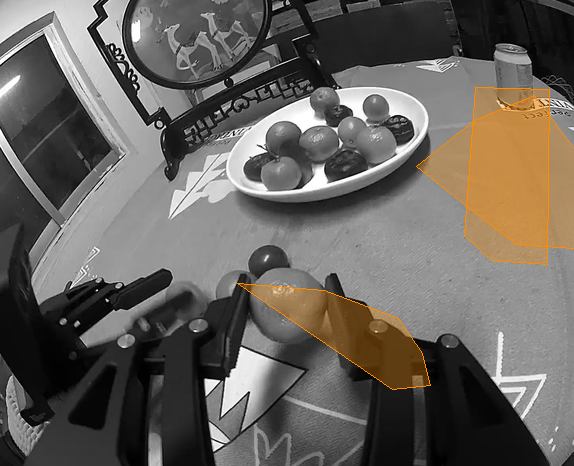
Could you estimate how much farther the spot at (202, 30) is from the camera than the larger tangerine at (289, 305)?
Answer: By about 221 millimetres.
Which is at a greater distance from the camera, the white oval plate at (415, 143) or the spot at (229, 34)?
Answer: The spot at (229, 34) sits farther back.
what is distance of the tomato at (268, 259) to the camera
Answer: 188 millimetres from the camera.
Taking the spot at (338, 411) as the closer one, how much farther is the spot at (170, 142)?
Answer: 346 millimetres farther.
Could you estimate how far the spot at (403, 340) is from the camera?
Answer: The camera is 70 millimetres from the spot at (403, 340).
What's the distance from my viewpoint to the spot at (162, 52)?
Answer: Estimated at 341 millimetres.
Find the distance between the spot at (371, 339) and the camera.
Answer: Estimated at 75 millimetres.
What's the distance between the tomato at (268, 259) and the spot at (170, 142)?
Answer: About 422 millimetres apart.
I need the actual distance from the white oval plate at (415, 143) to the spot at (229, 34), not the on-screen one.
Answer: Around 401 millimetres, point to point.
